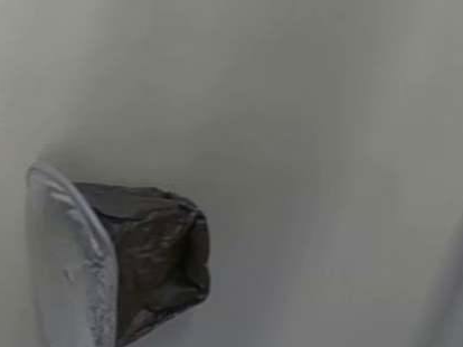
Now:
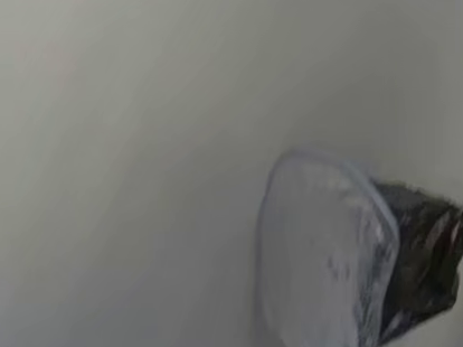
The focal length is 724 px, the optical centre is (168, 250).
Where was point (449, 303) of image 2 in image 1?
[199, 297]
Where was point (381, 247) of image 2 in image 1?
[97, 254]
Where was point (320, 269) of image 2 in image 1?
[61, 277]
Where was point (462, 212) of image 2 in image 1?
[199, 212]
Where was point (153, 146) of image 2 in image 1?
out of view
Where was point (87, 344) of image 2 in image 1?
out of view
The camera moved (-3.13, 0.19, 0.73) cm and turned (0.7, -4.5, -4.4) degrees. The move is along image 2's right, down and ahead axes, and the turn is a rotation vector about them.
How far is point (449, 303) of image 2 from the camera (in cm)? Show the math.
Same point in image 1: (199, 297)
Lens distortion: small
Without the rotation = (199, 297) rotated by (-0.7, 4.5, 4.4) degrees = (252, 311)
Disparity in x = 252 - 449 = -197 px
Pixels from centre = 252 - 168 = 84 px
Depth = (focal length · move right - pixels from centre · move ahead) / disparity = (724 · (-3.13) - 84 · 0.73) / (-197) = (-2266.12 - 61.32) / (-197) = -2327.44 / (-197) = 11.8 cm
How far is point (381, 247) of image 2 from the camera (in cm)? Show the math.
Same point in image 1: (97, 254)
Lens distortion: small
Without the rotation = (97, 254) rotated by (-0.7, 4.5, 4.4) degrees = (154, 260)
Disparity in x = 154 - 381 = -227 px
Pixels from centre = 154 - 168 = -14 px
Depth = (focal length · move right - pixels from centre · move ahead) / disparity = (724 · (-3.13) - (-14) · 0.73) / (-227) = (-2266.12 - (-10.22)) / (-227) = -2255.9 / (-227) = 9.9 cm
